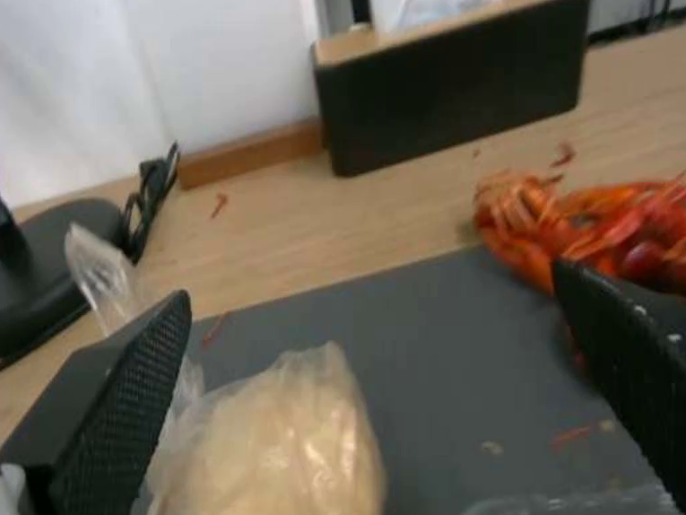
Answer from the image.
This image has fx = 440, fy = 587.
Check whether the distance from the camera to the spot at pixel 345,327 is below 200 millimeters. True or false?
False
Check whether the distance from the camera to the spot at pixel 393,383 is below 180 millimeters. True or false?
False
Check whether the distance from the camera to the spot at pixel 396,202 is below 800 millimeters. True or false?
True
